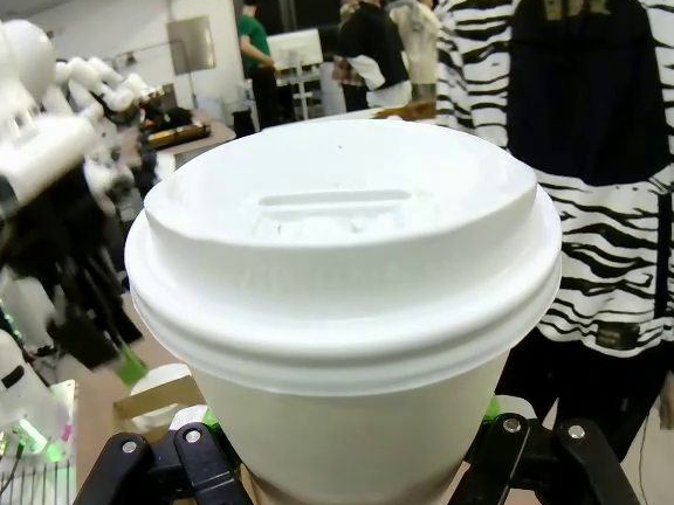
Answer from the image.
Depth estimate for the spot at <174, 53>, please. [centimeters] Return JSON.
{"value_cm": 507.4}
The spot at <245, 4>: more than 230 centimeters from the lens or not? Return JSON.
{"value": true}
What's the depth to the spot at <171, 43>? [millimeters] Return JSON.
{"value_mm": 5004}
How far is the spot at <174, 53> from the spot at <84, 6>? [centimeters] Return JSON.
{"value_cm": 154.9}
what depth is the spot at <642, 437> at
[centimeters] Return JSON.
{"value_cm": 123.3}
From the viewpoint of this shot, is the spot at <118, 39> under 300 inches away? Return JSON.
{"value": true}
